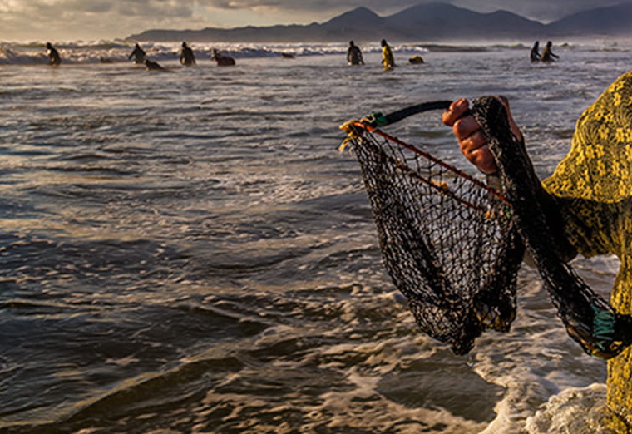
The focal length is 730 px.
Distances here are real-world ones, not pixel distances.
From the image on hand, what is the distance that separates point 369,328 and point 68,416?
6.20 ft

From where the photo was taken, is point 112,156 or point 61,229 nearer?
point 61,229

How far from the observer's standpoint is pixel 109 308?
5.37 meters

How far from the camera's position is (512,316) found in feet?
9.71

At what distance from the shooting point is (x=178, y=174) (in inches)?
410

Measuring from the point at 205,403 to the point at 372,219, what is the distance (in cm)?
411

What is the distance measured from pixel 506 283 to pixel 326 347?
6.48 feet

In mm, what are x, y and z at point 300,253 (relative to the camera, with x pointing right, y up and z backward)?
(-111, -318, -6628)

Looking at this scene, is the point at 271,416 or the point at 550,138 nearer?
the point at 271,416

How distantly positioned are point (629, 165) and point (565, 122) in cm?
1298

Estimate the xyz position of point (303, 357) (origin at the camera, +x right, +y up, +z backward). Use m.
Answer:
(-0.05, -0.85, -4.54)

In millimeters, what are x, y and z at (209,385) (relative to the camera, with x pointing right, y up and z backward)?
(-554, -917, -4200)

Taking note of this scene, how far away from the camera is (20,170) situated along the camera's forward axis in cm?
1095

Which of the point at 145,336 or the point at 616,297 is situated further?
the point at 145,336

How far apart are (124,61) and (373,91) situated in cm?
3769

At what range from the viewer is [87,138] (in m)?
14.4

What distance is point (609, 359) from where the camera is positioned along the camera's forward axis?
272 cm

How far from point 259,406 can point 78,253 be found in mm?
3320

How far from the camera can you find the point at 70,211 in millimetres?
8308

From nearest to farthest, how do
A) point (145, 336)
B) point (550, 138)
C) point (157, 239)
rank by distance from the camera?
point (145, 336), point (157, 239), point (550, 138)

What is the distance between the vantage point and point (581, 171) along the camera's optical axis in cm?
271

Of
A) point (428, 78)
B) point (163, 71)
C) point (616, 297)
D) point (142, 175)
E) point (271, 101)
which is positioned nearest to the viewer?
point (616, 297)

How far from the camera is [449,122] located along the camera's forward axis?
2.63 m
